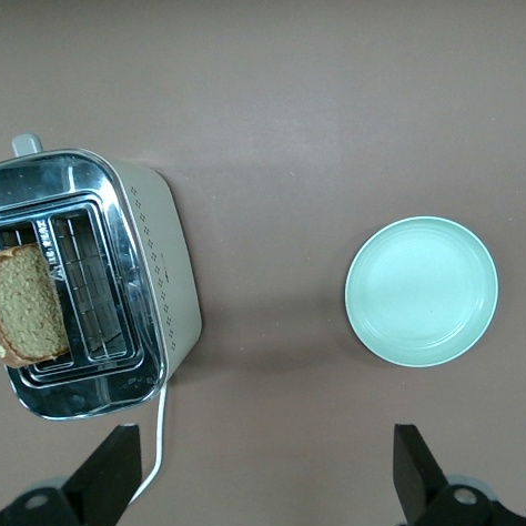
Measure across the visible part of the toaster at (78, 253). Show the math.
True span ≈ 24.4 cm
Edge pixels: (49, 151), (123, 408)
Apparent span = sqrt((123 - 49)^2 + (408 - 151)^2) = 267 px
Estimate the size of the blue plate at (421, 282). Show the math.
True span ≈ 19.9 cm
Edge pixels: (345, 291), (497, 291)
Apparent span = 497 - 345 = 152 px
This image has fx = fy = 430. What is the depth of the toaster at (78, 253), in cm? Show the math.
Distance from the camera = focal length * true span / apparent span = 430 * 24.4 / 267 = 39.3 cm
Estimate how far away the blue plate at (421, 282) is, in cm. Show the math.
Distance from the camera = focal length * true span / apparent span = 430 * 19.9 / 152 = 56.3 cm
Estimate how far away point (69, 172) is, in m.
0.375
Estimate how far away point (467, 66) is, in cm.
53.3
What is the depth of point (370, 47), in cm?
53.0
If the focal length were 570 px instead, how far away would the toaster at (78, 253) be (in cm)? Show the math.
Distance from the camera = focal length * true span / apparent span = 570 * 24.4 / 267 = 52.1 cm
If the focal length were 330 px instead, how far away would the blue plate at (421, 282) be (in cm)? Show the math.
Distance from the camera = focal length * true span / apparent span = 330 * 19.9 / 152 = 43.2 cm
